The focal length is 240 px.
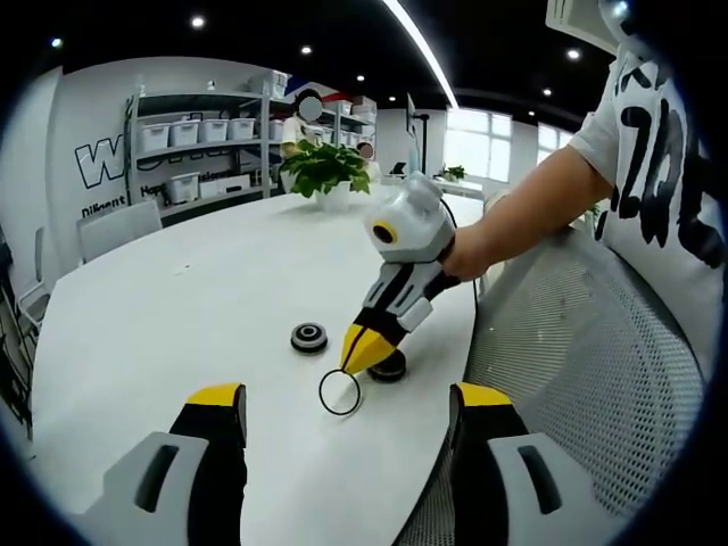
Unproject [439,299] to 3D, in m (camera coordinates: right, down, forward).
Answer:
(0.136, 0.038, 0.384)

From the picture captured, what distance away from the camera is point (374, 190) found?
1616mm

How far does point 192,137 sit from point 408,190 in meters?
2.316

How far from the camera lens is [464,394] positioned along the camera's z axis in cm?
9.1

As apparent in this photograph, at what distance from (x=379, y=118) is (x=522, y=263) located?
6064mm

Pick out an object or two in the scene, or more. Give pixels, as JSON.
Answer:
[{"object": "ring", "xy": [339, 393]}]

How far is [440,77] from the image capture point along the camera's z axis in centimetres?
276.0

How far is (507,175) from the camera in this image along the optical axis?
4.183 m

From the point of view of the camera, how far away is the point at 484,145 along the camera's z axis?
13.753ft

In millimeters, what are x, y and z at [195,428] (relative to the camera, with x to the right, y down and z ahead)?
(-58, 54, 58)

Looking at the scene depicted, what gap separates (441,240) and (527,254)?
0.211 meters

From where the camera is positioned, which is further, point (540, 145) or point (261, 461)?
point (540, 145)

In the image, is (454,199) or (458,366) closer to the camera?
(458,366)

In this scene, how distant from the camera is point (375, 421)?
0.638ft

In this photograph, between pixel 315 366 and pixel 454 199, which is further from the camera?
pixel 454 199

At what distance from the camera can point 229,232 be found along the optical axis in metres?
0.702

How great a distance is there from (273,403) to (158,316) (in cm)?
27.6

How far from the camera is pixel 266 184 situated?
8.046ft
